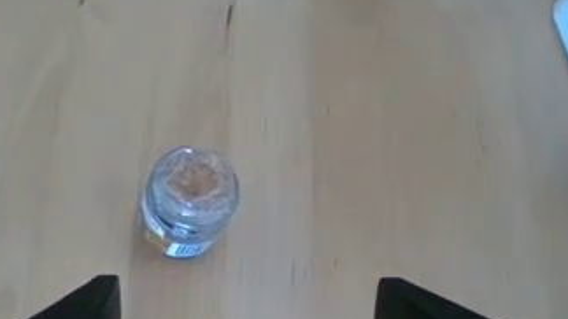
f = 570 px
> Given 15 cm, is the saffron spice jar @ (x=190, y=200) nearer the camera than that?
no
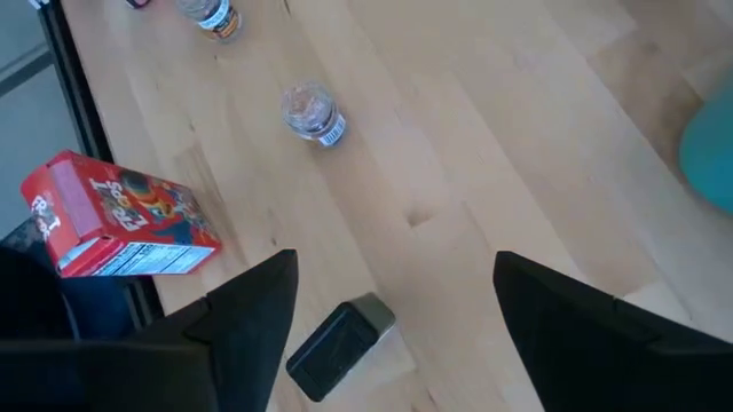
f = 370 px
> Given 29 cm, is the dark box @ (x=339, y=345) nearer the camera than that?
yes
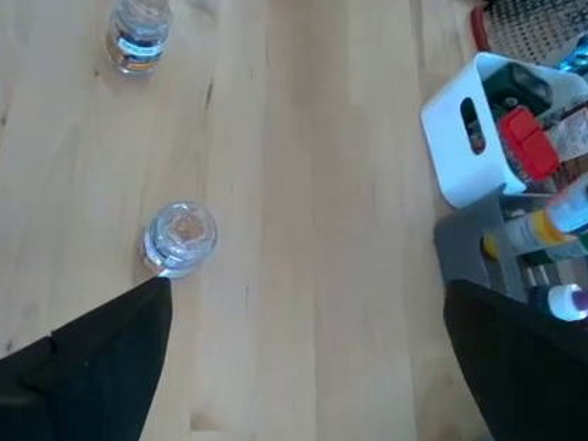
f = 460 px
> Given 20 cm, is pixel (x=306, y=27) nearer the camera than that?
no
